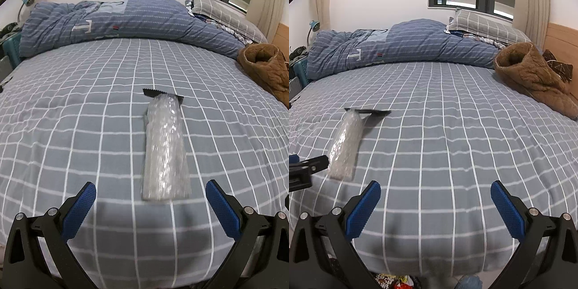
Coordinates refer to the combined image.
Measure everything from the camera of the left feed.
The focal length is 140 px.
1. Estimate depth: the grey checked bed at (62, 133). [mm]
212mm
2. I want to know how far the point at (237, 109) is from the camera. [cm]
28.8cm
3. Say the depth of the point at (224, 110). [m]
0.278m
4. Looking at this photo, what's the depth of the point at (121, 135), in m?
0.222m
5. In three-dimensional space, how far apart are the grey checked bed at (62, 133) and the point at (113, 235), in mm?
183mm
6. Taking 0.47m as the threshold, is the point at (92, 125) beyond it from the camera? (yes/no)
no
